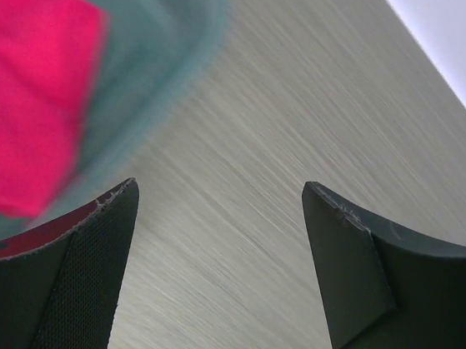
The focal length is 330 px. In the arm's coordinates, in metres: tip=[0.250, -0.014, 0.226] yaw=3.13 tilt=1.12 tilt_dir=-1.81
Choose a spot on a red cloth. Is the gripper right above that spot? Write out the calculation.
Red cloth: pixel (32, 36)
Going straight down, the gripper lands at: (136, 204)
Offset right in the picture ≈ -0.102 m
Offset up in the picture ≈ 0.133 m
Picture right, in the arm's axes = (cos(yaw), sin(yaw)) = (cos(3.13), sin(3.13)) = (-1.000, 0.012)
Picture up, in the arm's axes = (-sin(yaw), cos(yaw)) = (-0.012, -1.000)
Move = offset right * picture right + offset up * picture up = -0.102 * (-1.000, 0.012) + 0.133 * (-0.012, -1.000) = (0.100, -0.134) m
Target = tip + move = (0.250, -0.014) + (0.100, -0.134) = (0.350, -0.148) m
Distance to move = sqrt(0.100^2 + (-0.134)^2) = 0.167 m
Lined up (within 0.02 m)? 0.167 >= 0.02, so no
